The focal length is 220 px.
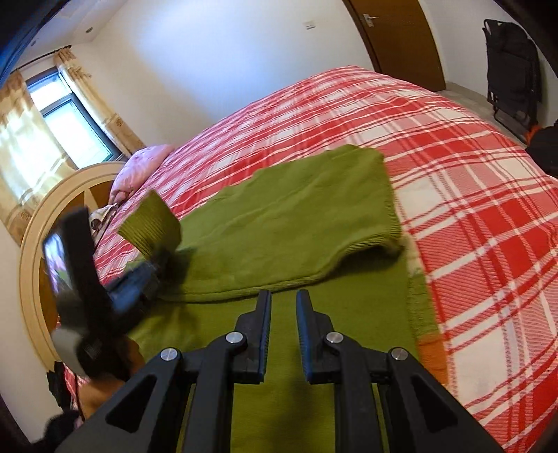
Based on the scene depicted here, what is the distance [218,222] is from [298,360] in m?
0.239

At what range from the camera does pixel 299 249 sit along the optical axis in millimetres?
208

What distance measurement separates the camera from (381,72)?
147.6 cm

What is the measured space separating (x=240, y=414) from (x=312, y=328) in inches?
4.82

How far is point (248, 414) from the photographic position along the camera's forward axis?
0.126 metres

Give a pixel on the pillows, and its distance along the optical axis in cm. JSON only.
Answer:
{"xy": [140, 167], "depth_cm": 120.0}

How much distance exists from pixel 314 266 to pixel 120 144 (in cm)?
213.6

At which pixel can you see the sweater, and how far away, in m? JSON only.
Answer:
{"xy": [289, 223], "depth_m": 0.237}

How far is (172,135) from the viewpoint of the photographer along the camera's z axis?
2.043m

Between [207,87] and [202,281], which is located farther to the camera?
[207,87]

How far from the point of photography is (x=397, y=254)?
15.2 centimetres

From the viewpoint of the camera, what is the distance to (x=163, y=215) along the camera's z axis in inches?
10.50

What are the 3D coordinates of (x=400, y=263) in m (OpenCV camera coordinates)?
(0.092, 0.018, 0.148)

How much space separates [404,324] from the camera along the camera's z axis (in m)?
0.121

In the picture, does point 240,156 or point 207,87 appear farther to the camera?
point 207,87

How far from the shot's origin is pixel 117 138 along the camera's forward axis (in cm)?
136.0

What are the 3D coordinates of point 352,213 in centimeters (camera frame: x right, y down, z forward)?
(6.9, -2.6, 20.0)

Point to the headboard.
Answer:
(52, 216)

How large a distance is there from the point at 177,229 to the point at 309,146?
26.1 centimetres

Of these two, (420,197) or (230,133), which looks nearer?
(420,197)

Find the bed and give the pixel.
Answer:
(471, 181)
